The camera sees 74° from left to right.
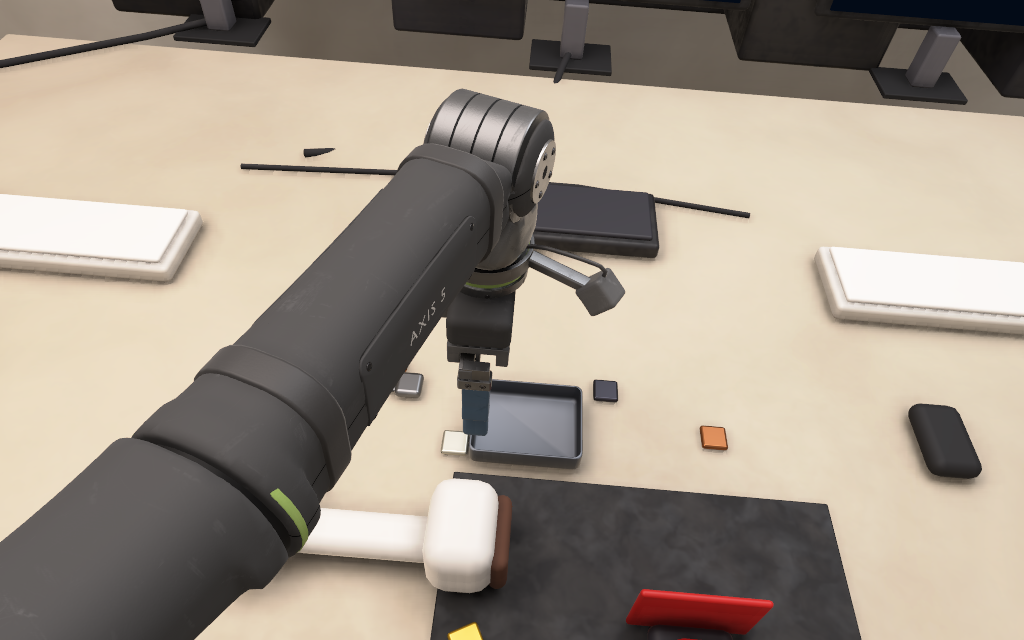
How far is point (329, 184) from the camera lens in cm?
119.4

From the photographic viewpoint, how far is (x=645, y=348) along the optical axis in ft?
3.230

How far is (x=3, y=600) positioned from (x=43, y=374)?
2.855 feet

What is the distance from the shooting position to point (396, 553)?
0.731 meters

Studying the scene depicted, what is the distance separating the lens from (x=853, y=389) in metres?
0.954

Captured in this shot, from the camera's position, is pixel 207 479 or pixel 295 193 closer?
pixel 207 479

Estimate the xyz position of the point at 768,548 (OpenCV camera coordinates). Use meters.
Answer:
(0.298, 0.266, 0.791)

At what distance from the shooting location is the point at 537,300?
3.399 feet

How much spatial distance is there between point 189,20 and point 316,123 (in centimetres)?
50.5

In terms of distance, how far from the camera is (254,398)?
0.833 ft

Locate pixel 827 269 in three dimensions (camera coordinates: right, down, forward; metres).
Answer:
(0.497, -0.080, 1.073)

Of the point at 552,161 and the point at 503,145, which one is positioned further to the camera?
the point at 552,161

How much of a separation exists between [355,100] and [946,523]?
1218 millimetres

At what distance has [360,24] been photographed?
229.0cm

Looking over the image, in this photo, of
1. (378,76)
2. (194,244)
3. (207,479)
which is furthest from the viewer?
(378,76)

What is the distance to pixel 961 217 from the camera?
1219mm

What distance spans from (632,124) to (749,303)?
19.52 inches

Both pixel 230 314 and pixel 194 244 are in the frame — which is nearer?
pixel 230 314

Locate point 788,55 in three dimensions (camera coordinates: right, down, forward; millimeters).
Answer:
(622, -595, 1530)

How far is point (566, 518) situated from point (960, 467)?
0.500 m

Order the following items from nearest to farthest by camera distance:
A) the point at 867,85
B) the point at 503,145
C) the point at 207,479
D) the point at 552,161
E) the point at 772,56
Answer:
the point at 207,479, the point at 503,145, the point at 552,161, the point at 772,56, the point at 867,85

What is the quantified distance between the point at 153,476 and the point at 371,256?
0.134 metres

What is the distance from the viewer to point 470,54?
234.3cm
